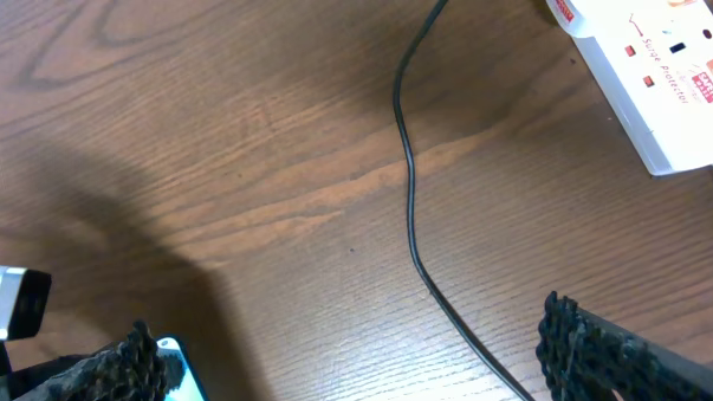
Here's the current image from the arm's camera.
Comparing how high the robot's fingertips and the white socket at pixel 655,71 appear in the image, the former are lower.
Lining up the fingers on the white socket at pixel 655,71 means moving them 196 mm right and 52 mm up.
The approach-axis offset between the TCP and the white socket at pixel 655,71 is 179 mm.
